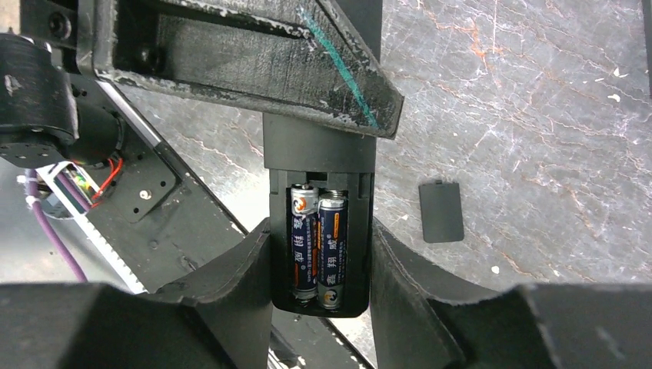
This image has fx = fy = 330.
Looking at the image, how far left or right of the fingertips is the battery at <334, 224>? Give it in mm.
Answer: right by 5mm
